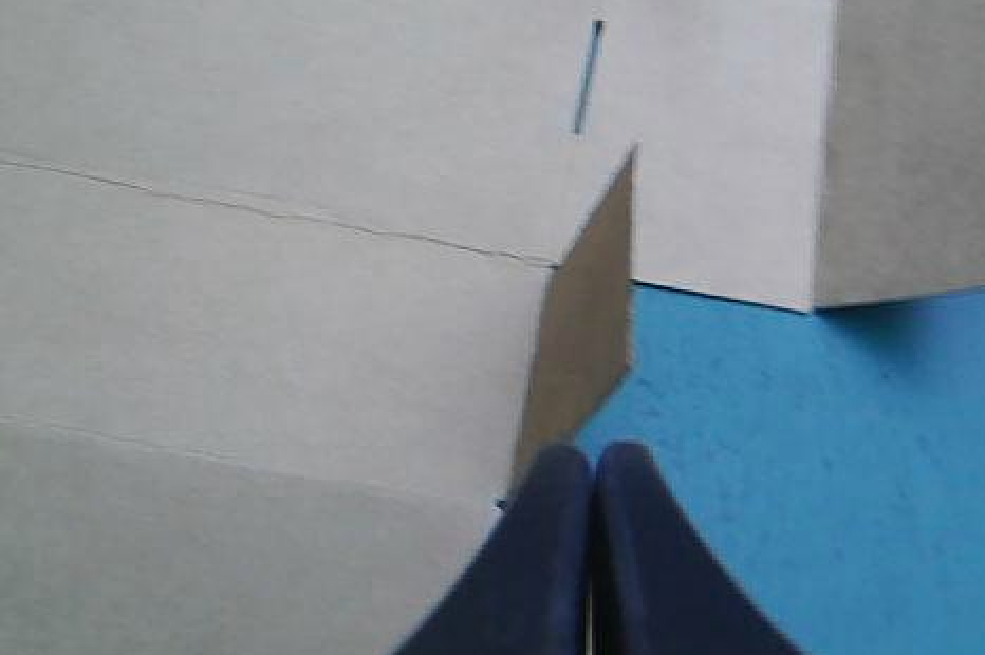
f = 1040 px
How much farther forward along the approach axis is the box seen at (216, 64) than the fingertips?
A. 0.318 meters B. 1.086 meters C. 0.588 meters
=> A.
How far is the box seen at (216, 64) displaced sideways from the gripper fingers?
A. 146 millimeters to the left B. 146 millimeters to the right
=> A.
